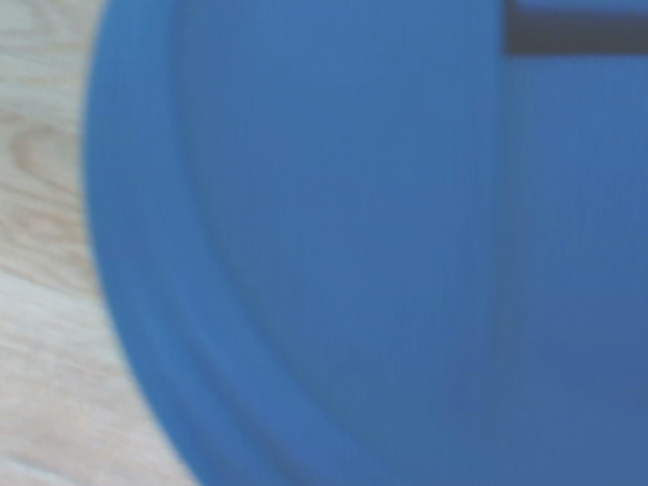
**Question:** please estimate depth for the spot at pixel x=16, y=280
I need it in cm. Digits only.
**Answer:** 31.8

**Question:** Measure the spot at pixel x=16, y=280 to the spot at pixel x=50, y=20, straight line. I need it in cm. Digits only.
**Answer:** 9.0

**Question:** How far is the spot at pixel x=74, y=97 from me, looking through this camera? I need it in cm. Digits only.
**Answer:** 34.0

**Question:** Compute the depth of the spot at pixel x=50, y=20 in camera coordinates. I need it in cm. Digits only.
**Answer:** 34.9

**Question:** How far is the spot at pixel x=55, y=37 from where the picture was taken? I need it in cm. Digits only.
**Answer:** 34.7

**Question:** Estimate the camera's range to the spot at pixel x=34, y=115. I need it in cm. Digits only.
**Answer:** 33.7

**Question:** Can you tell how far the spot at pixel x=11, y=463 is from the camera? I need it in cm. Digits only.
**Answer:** 29.9

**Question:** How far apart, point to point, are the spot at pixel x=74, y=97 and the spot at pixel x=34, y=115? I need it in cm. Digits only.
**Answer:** 1.4

